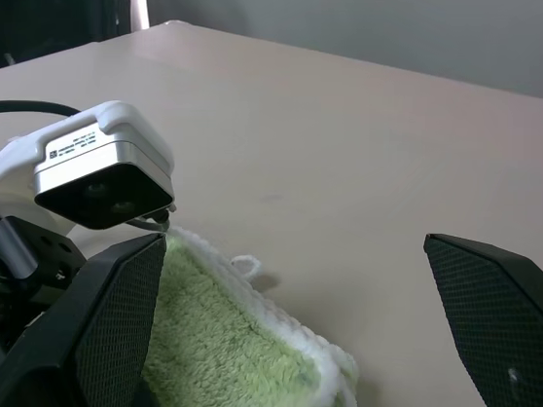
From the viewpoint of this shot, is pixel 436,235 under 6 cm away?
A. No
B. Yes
A
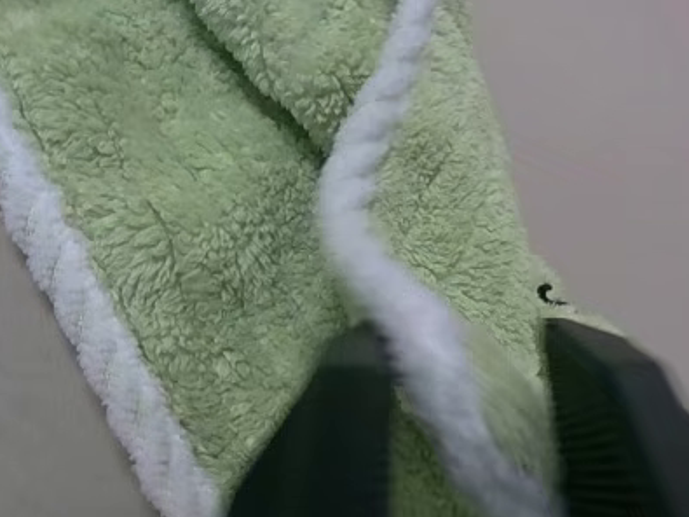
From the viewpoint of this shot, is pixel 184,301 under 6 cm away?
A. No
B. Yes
A
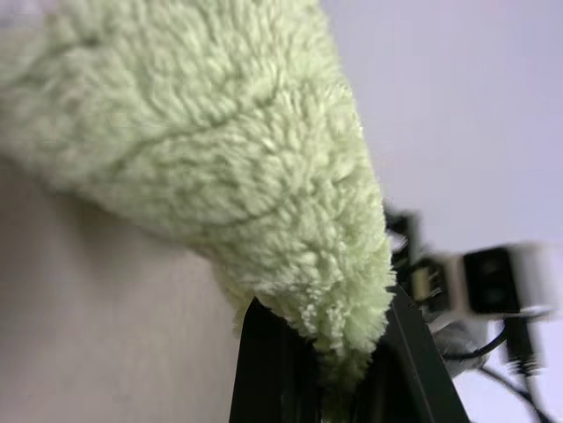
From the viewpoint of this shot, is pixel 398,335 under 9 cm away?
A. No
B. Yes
B
